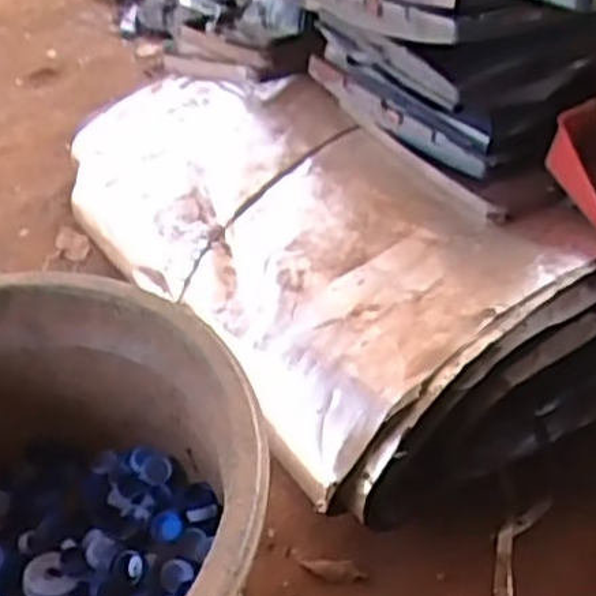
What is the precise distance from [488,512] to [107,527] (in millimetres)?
535

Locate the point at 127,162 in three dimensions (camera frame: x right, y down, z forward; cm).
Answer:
(-31.8, -24.9, 167.2)

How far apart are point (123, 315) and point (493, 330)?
19.43 inches

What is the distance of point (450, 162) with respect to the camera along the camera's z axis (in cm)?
137.0

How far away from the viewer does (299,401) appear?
1.20 meters

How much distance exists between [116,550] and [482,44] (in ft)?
2.74

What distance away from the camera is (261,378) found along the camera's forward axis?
1270 mm

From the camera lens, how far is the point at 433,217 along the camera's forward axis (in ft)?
4.26

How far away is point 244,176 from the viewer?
1492mm

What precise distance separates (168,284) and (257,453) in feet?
2.70

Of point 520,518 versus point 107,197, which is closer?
point 520,518

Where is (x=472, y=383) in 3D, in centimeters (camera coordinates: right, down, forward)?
(22.4, 11.0, 109.1)

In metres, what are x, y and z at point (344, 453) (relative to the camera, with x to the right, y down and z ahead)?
(0.061, 0.204, 1.114)

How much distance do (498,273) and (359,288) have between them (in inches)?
7.66

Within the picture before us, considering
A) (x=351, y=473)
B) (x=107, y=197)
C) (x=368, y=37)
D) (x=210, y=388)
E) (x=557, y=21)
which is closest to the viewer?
(x=210, y=388)

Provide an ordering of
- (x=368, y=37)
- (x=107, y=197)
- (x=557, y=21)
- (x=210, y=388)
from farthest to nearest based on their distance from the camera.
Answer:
(x=107, y=197) > (x=368, y=37) > (x=557, y=21) > (x=210, y=388)

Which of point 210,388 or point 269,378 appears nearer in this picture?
point 210,388

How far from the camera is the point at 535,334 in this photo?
1.13 meters

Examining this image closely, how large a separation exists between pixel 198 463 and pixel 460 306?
1.399 feet

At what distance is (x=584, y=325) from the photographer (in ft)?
3.80

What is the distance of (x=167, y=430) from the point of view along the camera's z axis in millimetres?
945

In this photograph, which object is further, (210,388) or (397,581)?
(397,581)

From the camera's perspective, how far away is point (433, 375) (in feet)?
3.58
